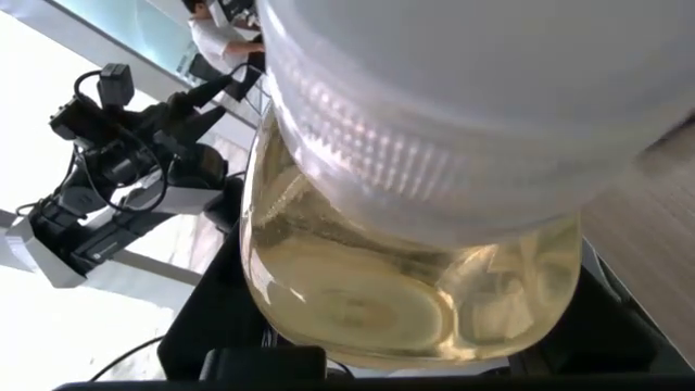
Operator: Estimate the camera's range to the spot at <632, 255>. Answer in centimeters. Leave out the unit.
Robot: 33.2
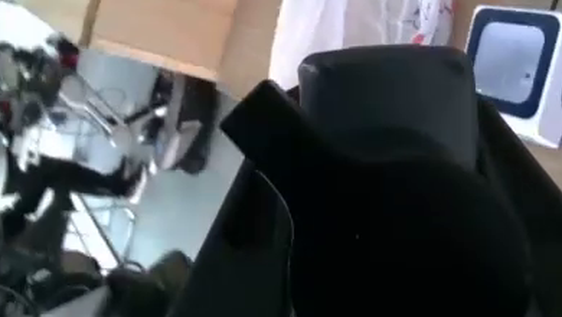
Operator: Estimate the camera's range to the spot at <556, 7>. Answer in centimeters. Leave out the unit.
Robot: 42.3
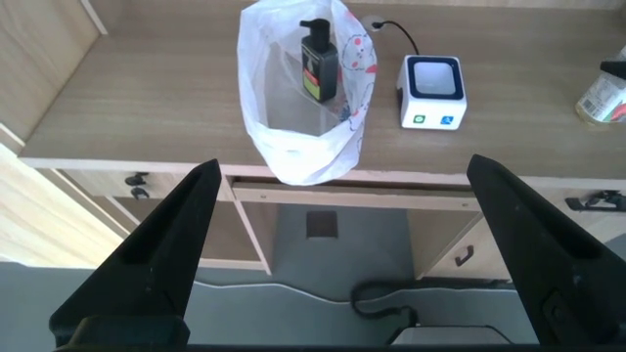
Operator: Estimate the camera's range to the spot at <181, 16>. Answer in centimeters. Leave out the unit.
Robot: 74.0
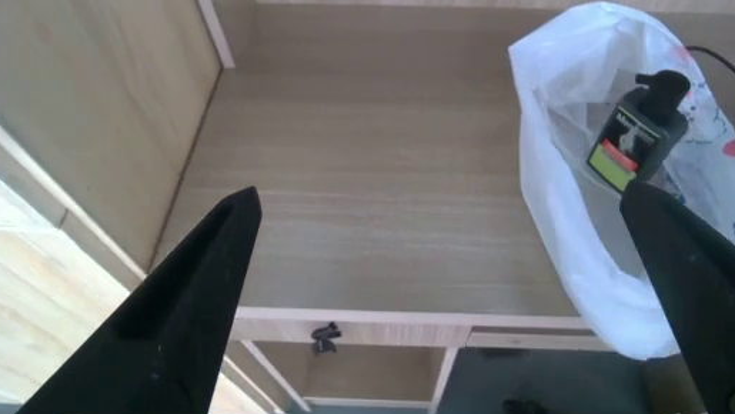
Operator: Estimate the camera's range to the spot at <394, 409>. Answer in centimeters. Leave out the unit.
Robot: 106.6
